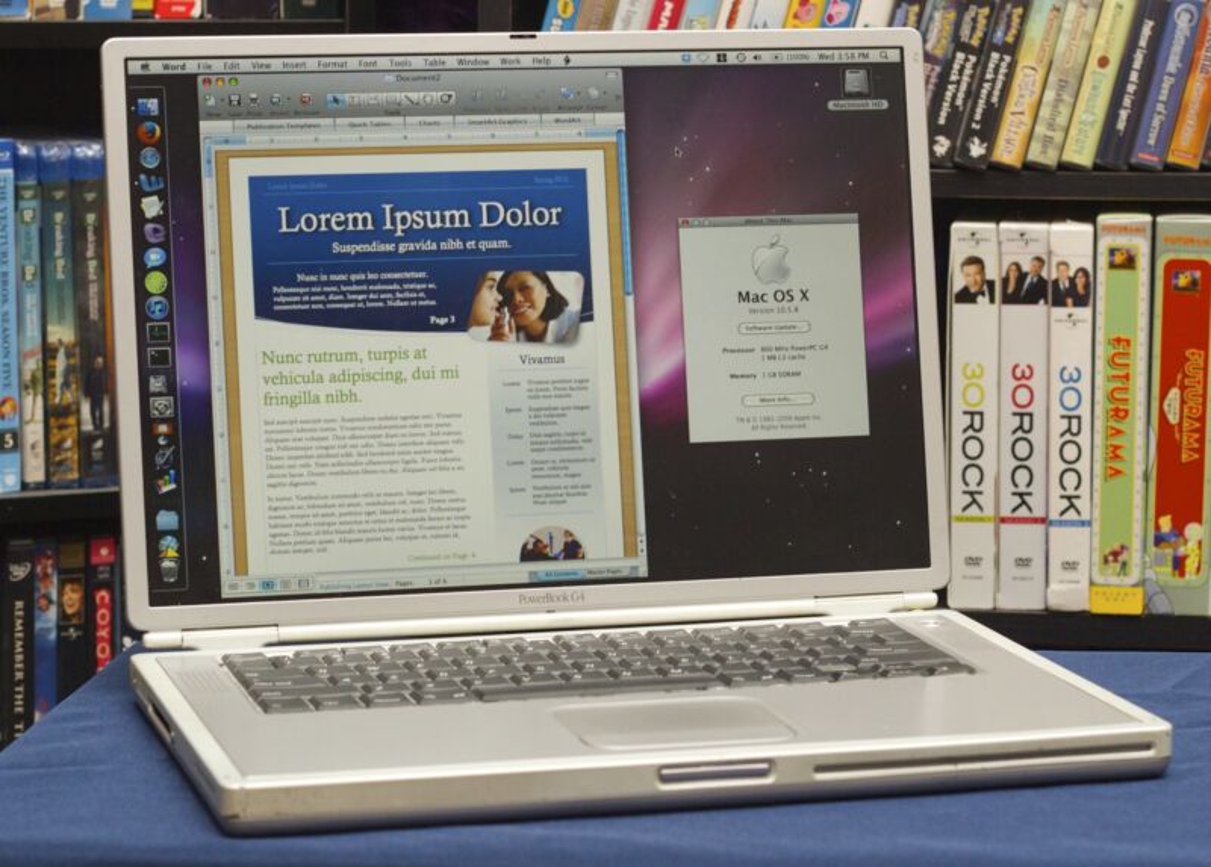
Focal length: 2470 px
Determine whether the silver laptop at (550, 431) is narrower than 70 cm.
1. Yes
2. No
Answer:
1
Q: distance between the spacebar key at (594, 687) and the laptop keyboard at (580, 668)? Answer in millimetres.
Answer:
22 mm
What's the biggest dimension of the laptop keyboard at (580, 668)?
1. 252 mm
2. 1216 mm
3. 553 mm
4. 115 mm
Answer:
1
